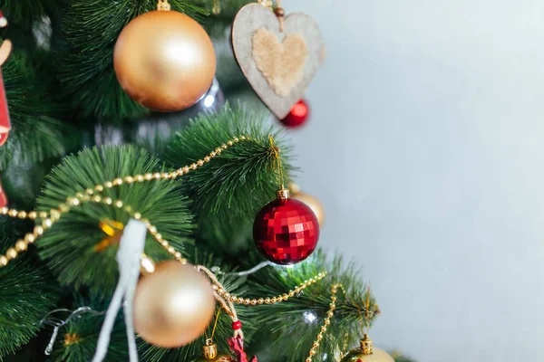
How much distance separates the camera from the shiny gold bauble located at (164,61)?
1) 52.1 cm
2) 26.4 cm
1)
How much distance separates the camera from the heart-shaped decoration located at (276,54)?
1) 117.6 cm
2) 69.2 cm
2)
How much distance separates the camera from the small red ornament located at (286,230)?
1) 93.5 cm
2) 59.0 cm
2)
How much distance separates the camera from the yellow ornament located at (173,305)?
1) 47.0 cm
2) 394.3 cm
3) 194.1 cm
4) 95.5 cm
1)
How much distance separates the camera from the green pine branch located at (88,216)?
1) 23.2 cm
2) 46.7 cm
3) 11.5 cm
2)
How much distance separates the camera from point (131,55)?
1) 32.7 cm
2) 20.5 cm
3) 12.8 cm
4) 52.3 cm
4)
Estimate the true distance between the green pine branch located at (88,216) and point (35,126).
1) 39.3 cm
2) 20.3 cm
2)
is point (273,271) closer than 200 cm to the camera
1) No
2) Yes
2)
